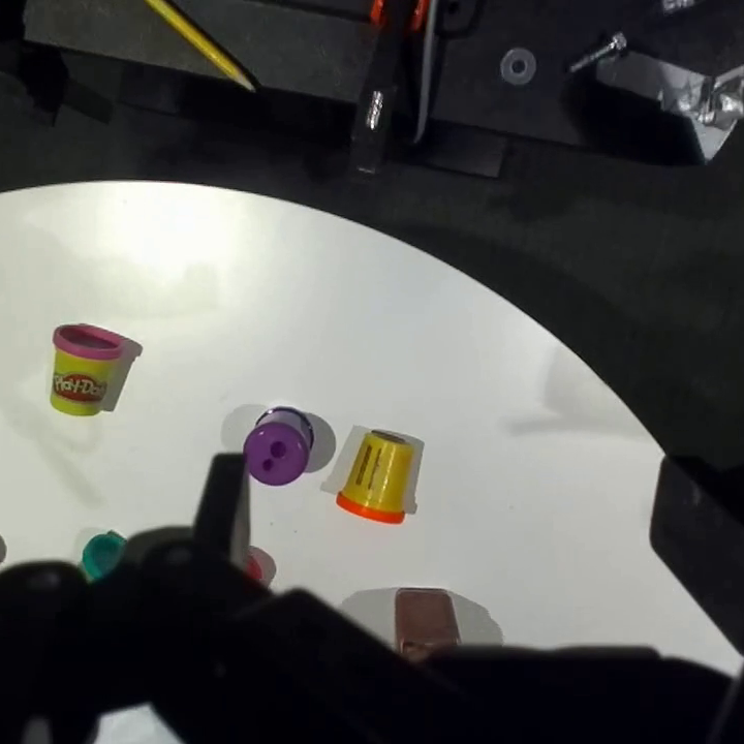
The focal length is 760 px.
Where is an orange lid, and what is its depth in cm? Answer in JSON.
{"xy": [371, 513], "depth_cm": 53.5}
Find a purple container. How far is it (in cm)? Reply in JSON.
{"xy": [278, 453], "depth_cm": 52.4}
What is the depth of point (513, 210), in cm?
130.9
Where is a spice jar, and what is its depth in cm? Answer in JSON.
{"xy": [428, 618], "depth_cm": 52.6}
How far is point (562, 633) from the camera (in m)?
0.583
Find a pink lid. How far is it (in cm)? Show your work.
Location: (100, 350)
Endpoints: (54, 334), (122, 348)
Apparent size = √((122 - 54)² + (348 - 334)²) = 69 px
True size ≈ 5.1 cm
Distance from the camera = focal length · true size / apparent size = 760 · 5.1 / 69 = 56.2 cm
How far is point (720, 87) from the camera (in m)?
0.424
